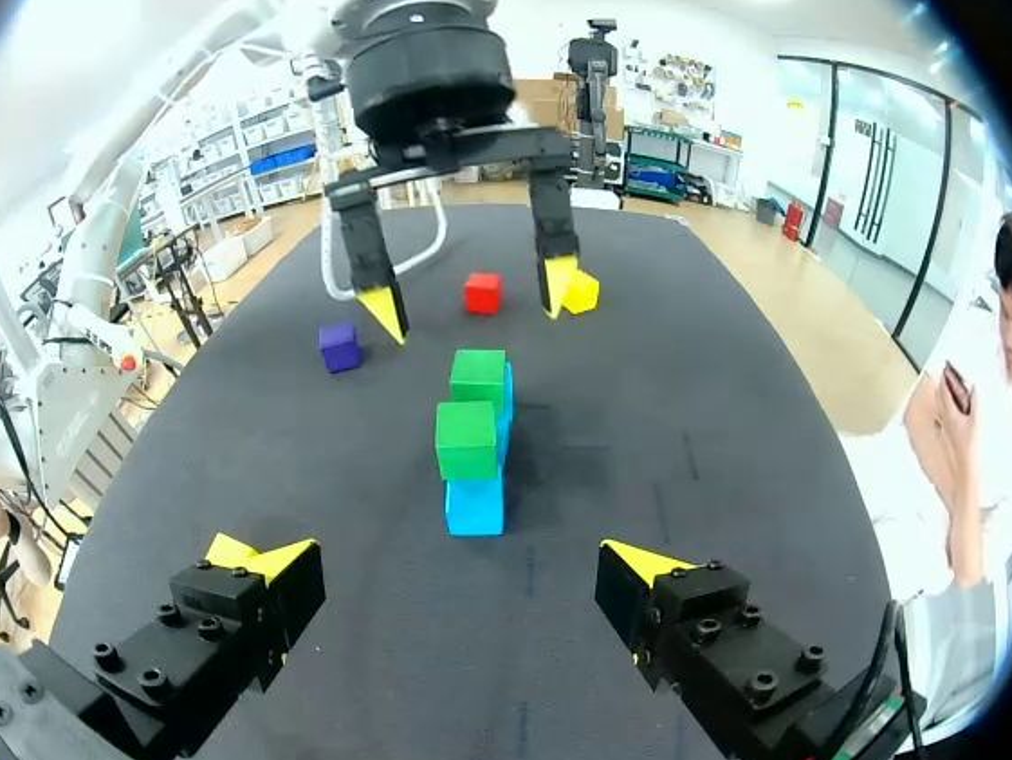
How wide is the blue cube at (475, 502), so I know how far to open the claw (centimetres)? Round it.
I'd estimate 3 centimetres.

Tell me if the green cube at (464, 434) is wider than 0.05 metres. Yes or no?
no

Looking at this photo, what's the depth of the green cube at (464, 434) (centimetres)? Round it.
Around 19 centimetres.

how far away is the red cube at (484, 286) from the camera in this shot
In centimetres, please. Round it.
About 34 centimetres from the camera.

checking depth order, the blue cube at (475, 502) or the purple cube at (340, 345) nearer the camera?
The blue cube sits closer.

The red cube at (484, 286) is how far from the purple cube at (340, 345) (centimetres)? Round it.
Roughly 14 centimetres.

